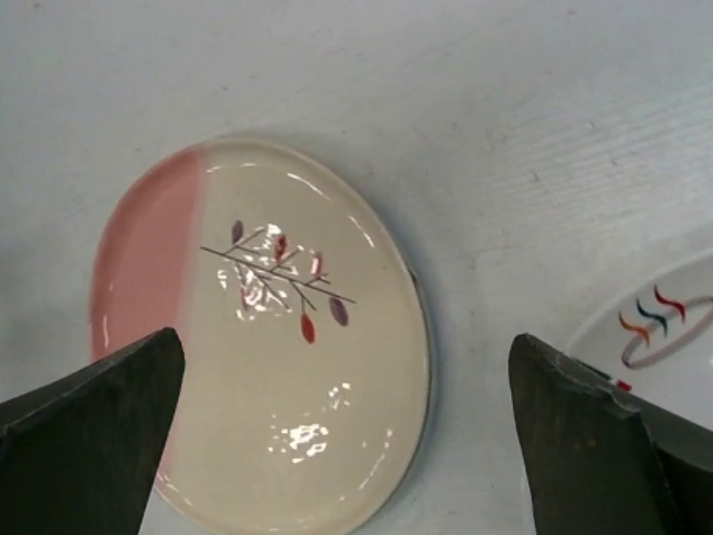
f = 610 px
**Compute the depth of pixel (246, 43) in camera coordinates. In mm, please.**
approx. 331 millimeters

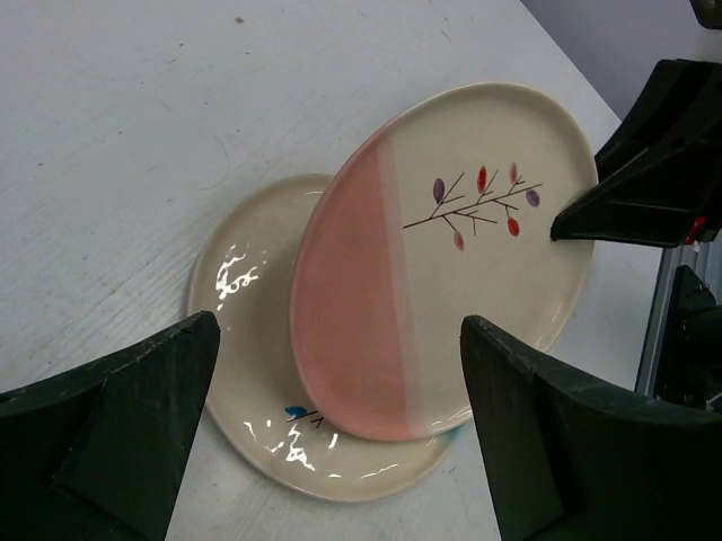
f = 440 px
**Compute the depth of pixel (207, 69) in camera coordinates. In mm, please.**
approx. 304 millimeters

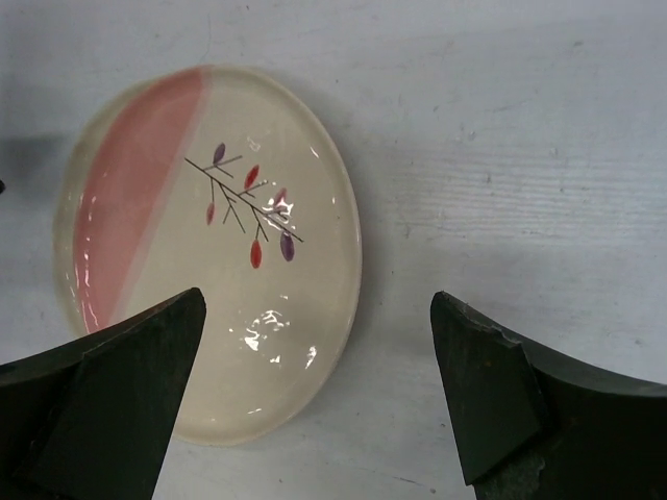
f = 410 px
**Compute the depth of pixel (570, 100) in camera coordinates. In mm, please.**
approx. 182 millimeters

